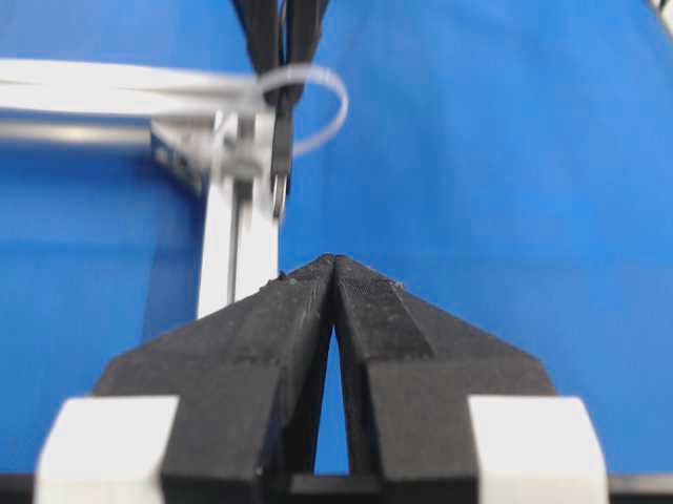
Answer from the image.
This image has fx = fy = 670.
What's the range from the camera to the spot at pixel (527, 400)?
=> approximately 69 mm
How much farther than the spot located at (281, 158) is the spot at pixel (375, 39) from the camera?
=> approximately 169 mm
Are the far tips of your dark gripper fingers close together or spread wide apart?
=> Close together
Distance of the spot at pixel (181, 122) from the lens?
=> approximately 312 mm
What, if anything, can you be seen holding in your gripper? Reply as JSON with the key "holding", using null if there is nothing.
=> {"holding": null}
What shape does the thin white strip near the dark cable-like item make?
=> It bends round in a curved loop.
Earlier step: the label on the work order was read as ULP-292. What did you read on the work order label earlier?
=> ULP-292
